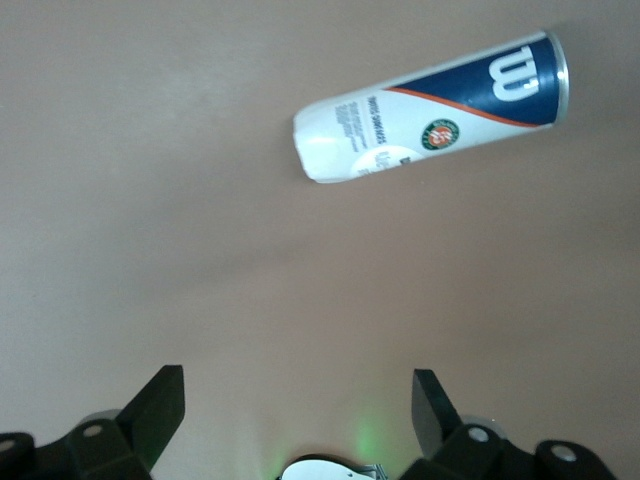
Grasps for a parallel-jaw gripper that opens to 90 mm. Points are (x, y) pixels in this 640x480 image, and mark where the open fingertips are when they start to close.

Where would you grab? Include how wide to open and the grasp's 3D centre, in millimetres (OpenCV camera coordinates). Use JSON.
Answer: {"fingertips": [[408, 60], [429, 165]], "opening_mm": 90, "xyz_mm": [82, -110, 330]}

